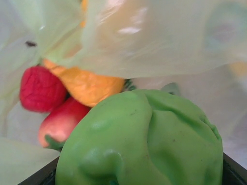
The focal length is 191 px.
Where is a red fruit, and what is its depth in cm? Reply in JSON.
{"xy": [39, 89], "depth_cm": 23.2}
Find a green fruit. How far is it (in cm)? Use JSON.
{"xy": [143, 159], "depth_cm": 6.4}
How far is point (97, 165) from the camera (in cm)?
6.5
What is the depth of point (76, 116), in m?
0.208
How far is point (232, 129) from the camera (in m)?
0.172
